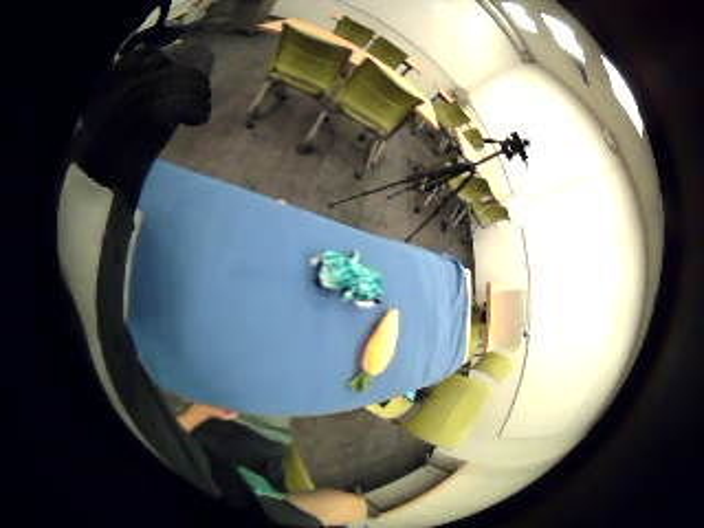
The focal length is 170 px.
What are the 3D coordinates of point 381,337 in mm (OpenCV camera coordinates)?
(57, 198, 365)

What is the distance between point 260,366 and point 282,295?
13.6cm

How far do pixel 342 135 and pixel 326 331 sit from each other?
1807 millimetres

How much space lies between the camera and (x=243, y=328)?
223mm

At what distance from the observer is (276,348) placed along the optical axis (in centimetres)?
25.0

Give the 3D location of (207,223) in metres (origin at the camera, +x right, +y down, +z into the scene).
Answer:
(-0.249, -0.052, 0.212)

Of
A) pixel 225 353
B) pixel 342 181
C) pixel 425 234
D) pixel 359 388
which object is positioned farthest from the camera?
pixel 425 234

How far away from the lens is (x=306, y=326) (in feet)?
0.954

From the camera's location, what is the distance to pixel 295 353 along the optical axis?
269 mm

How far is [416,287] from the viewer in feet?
1.593

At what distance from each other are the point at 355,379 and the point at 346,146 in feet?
5.887

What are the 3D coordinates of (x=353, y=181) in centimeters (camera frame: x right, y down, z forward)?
(-3.9, -66.3, 143.5)

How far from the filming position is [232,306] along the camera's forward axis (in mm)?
220

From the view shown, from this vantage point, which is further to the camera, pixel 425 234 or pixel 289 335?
pixel 425 234

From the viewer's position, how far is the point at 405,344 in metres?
0.430

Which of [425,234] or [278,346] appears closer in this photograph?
[278,346]

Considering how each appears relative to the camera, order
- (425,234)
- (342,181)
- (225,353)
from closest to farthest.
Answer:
(225,353), (342,181), (425,234)

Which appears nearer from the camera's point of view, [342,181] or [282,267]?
[282,267]

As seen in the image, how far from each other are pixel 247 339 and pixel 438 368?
0.629 m

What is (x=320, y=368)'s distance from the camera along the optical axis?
288 mm

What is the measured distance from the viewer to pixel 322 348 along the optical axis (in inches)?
11.81

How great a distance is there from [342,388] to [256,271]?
12.15 inches

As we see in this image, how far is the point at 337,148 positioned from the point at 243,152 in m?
0.850
